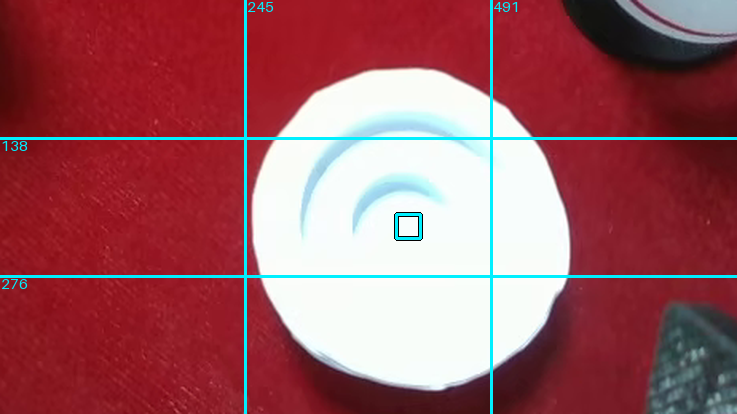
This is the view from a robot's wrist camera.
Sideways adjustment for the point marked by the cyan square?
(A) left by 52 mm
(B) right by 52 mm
B

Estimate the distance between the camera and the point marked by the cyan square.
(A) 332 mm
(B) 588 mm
A

